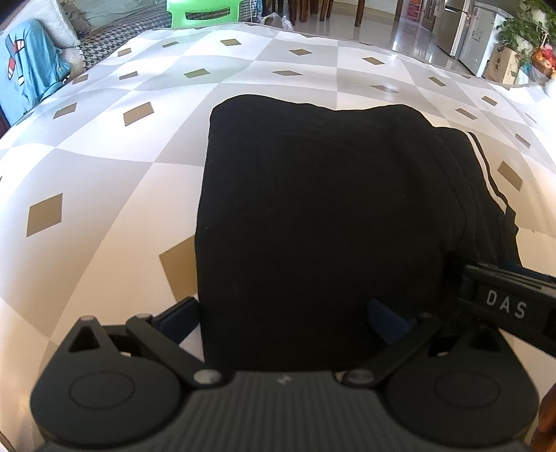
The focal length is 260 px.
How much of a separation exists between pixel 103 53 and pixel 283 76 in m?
0.60

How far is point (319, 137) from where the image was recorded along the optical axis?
0.18 meters

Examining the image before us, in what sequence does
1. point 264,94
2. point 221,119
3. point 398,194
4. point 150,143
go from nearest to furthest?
point 398,194 < point 221,119 < point 150,143 < point 264,94

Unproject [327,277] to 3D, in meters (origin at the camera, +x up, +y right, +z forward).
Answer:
(-0.021, 0.024, 0.140)

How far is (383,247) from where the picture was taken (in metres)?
0.15

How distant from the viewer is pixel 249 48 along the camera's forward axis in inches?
18.84

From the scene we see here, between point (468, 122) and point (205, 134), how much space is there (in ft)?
1.34

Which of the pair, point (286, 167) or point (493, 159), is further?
point (493, 159)

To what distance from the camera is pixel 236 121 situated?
0.18m

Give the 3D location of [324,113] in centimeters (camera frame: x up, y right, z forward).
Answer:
(10.4, 3.4, 19.5)

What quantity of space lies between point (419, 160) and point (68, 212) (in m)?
0.30

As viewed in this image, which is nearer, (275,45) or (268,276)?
(268,276)

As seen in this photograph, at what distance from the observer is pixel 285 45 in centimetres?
51.1

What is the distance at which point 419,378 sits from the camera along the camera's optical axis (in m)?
0.05

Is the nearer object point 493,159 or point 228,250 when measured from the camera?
point 228,250

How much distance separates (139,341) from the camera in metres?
0.07

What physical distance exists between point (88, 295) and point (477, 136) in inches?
19.37

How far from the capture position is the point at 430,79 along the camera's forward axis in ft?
1.50

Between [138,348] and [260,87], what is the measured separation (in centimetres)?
34.5

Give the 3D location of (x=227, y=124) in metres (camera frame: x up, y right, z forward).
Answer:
(0.089, -0.044, 0.184)

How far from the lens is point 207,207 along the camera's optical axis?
161 mm

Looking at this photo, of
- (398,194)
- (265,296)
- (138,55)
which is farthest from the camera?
(138,55)

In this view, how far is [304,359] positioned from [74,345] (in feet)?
0.35
